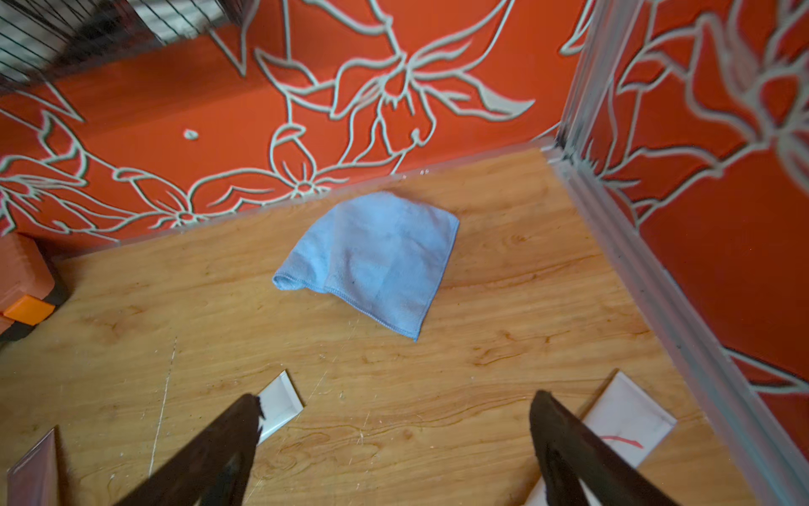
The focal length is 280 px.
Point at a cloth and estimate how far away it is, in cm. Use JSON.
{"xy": [376, 257], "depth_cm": 36.7}
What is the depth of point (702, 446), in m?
0.236
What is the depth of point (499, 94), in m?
0.426
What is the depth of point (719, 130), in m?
0.272
